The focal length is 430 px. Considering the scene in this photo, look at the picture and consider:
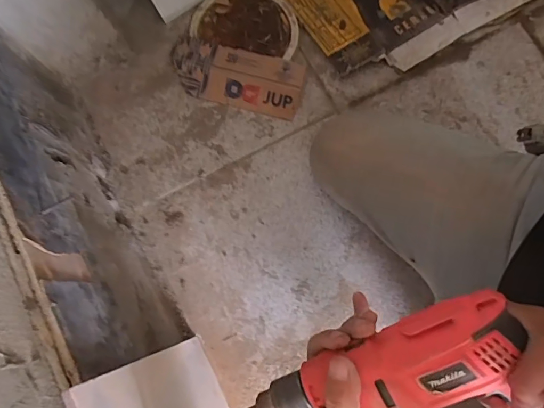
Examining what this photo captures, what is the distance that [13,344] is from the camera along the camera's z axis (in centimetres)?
32.6

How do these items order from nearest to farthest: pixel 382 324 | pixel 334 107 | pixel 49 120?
pixel 49 120
pixel 382 324
pixel 334 107

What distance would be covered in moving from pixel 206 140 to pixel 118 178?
6.63 inches

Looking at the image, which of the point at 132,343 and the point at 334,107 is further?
the point at 334,107

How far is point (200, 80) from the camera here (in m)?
0.783

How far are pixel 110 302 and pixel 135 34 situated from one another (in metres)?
0.547

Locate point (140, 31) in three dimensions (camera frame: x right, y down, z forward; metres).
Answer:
(-0.246, -0.325, 0.819)

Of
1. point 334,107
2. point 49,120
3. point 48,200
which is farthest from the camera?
point 334,107

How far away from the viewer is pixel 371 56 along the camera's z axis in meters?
0.767

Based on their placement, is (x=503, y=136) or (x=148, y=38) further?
(x=148, y=38)

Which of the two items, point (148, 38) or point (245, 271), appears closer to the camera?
point (245, 271)

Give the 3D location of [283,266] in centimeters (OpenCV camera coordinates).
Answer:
(1.9, 10.4, 71.2)

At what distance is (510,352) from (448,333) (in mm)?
48

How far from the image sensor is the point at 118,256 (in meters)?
0.608

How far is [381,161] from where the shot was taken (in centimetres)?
55.8

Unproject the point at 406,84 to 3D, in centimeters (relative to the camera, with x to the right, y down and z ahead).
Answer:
(24.6, -21.8, 76.6)

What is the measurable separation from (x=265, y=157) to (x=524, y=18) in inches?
22.01

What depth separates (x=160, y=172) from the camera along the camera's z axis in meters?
0.765

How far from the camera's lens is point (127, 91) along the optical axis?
0.800 metres

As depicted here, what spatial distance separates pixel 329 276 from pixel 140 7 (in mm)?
598

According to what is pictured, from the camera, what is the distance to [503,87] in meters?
0.760

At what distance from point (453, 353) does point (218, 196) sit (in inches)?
20.25

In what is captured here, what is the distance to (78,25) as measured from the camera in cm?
69.9
